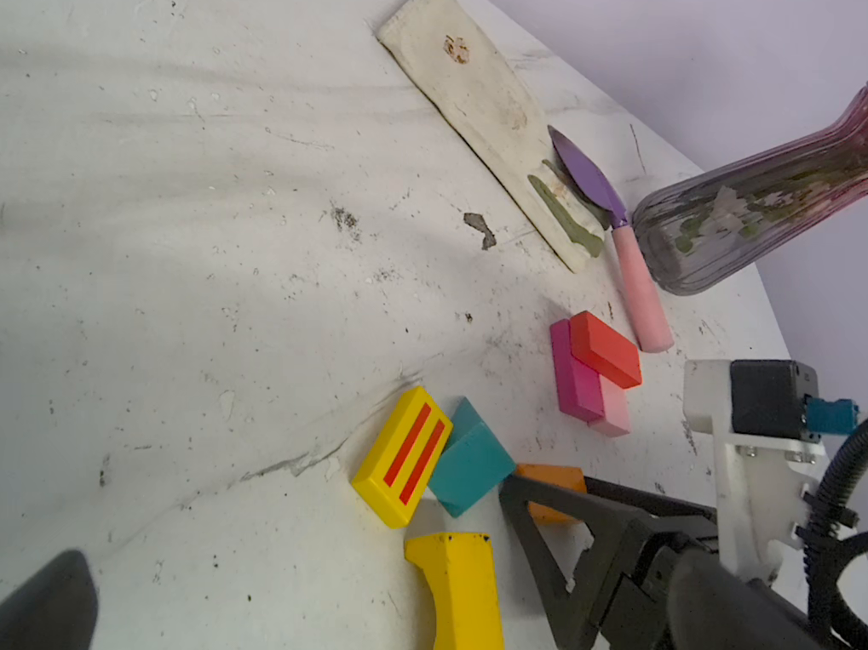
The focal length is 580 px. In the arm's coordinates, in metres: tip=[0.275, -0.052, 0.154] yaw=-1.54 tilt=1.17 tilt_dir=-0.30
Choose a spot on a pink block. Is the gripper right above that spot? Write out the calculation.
Pink block: at (582, 385)
Where the gripper would land: (118, 636)
Error right in the image ≈ 0.261 m
Error up in the image ≈ 0.138 m
Image right, in the arm's axes = (cos(yaw), sin(yaw)) = (cos(-1.54), sin(-1.54)) = (0.031, -1.000)
Image up, in the arm's axes = (-sin(yaw), cos(yaw)) = (1.000, 0.031)
Move = error right × image right + error up × image up = 0.261 × (0.031, -1.000) + 0.138 × (1.000, 0.031) = (0.146, -0.257) m
New position = tip + move = (0.275, -0.052) + (0.146, -0.257) = (0.421, -0.309) m
Distance to move = √(0.146² + (-0.257)²) = 0.296 m
Lined up (within 0.02 m)? 0.296 ≥ 0.02, so no
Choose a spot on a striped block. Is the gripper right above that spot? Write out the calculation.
Striped block: at (394, 474)
Where the gripper would land: (118, 636)
Error right in the image ≈ 0.102 m
Error up in the image ≈ 0.060 m
Image right, in the arm's axes = (cos(yaw), sin(yaw)) = (cos(-1.54), sin(-1.54)) = (0.031, -1.000)
Image up, in the arm's axes = (-sin(yaw), cos(yaw)) = (1.000, 0.031)
Move = error right × image right + error up × image up = 0.102 × (0.031, -1.000) + 0.060 × (1.000, 0.031) = (0.063, -0.100) m
New position = tip + move = (0.275, -0.052) + (0.063, -0.100) = (0.338, -0.152) m
Distance to move = √(0.063² + (-0.100)²) = 0.118 m
Lined up (within 0.02 m)? 0.118 ≥ 0.02, so no
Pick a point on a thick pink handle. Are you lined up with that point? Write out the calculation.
Thick pink handle: at (655, 339)
Where the gripper would land: (118, 636)
Error right in the image ≈ 0.374 m
Error up in the image ≈ 0.202 m
Image right, in the arm's axes = (cos(yaw), sin(yaw)) = (cos(-1.54), sin(-1.54)) = (0.031, -1.000)
Image up, in the arm's axes = (-sin(yaw), cos(yaw)) = (1.000, 0.031)
Move = error right × image right + error up × image up = 0.374 × (0.031, -1.000) + 0.202 × (1.000, 0.031) = (0.214, -0.368) m
New position = tip + move = (0.275, -0.052) + (0.214, -0.368) = (0.489, -0.420) m
Distance to move = √(0.214² + (-0.368)²) = 0.426 m
Lined up (within 0.02 m)? 0.426 ≥ 0.02, so no
